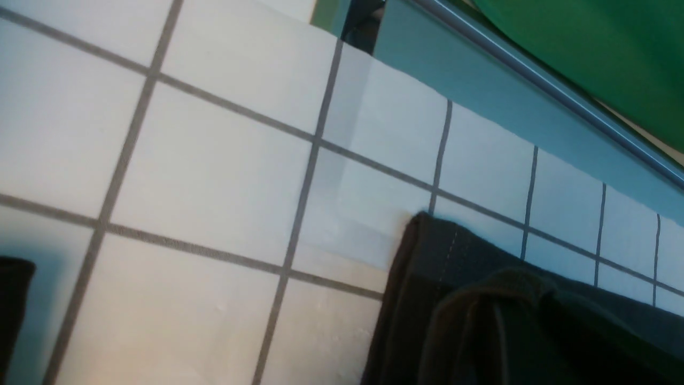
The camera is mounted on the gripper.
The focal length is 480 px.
Prompt: Depth to the spot at [640, 85], please. Tell me briefly.
Response: 7.0 inches from the camera.

Prompt: Need depth of the spot at [46, 176] from the camera. Answer in a sentence.
Response: The depth is 3.8 inches.

Prompt: delta depth the spot at [486, 262] vs the spot at [541, 303]? Tell me briefly.
Response: 2.2 inches more distance.

